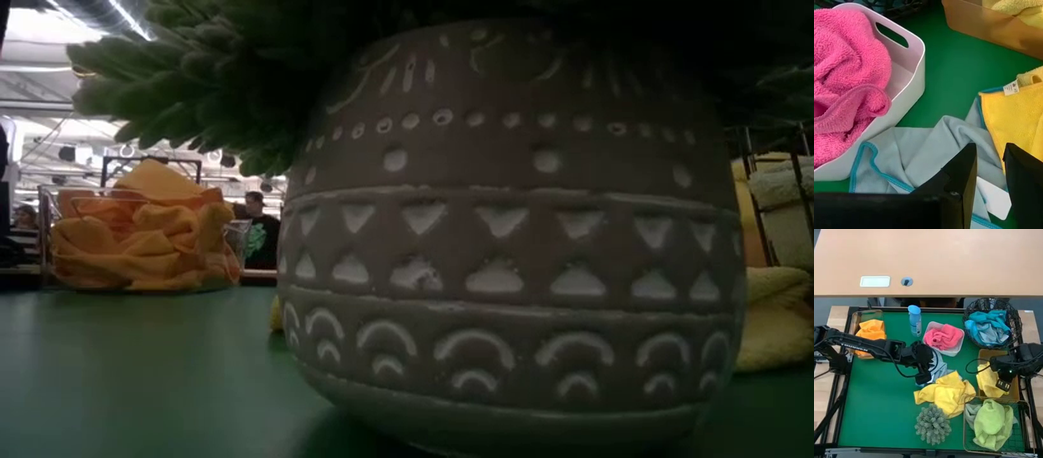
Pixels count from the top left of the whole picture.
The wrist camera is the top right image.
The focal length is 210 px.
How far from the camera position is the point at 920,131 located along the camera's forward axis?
0.283 metres

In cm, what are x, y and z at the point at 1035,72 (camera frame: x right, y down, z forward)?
(15.6, -6.2, 28.1)

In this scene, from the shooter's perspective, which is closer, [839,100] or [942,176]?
[942,176]

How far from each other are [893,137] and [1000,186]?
0.473ft

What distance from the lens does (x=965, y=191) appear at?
59 millimetres

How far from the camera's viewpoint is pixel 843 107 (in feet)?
0.647

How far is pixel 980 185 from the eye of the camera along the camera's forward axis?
230 mm

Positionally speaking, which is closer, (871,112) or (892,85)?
(871,112)

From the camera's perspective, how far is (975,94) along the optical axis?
30.7 cm

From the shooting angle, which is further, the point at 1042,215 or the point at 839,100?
the point at 839,100

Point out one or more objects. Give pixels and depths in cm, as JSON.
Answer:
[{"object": "grey-blue towel", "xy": [918, 153], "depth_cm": 25.7}]

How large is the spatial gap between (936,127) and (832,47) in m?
0.146

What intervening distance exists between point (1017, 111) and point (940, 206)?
0.864 feet

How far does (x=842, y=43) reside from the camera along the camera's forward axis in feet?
0.798

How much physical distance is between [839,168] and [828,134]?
0.147 ft

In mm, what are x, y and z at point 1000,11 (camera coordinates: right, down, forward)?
(101, -146, 278)

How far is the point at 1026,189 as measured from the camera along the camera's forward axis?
0.067 m

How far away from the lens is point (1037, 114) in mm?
255
